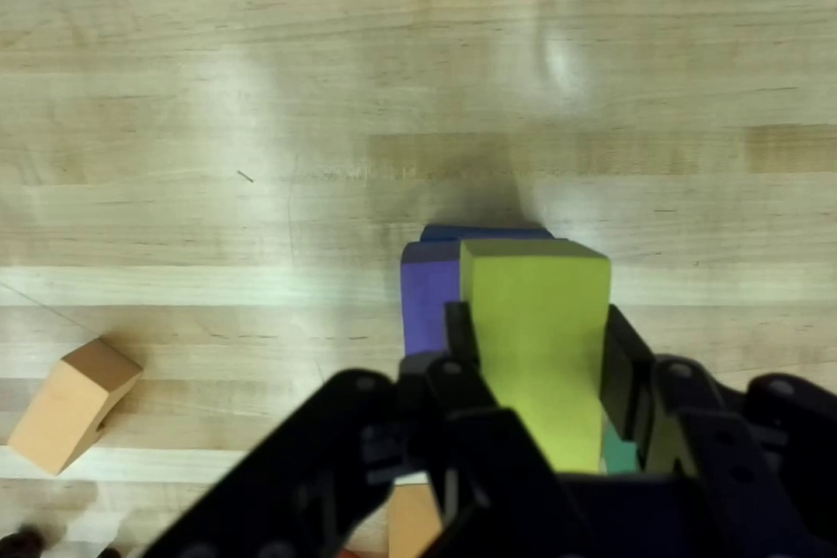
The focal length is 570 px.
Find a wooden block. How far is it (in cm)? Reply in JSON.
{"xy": [93, 375], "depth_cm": 35.2}
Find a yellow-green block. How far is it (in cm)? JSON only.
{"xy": [535, 280], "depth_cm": 15.2}
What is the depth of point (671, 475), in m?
0.099
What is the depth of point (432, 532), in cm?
36.5
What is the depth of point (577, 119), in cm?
32.2
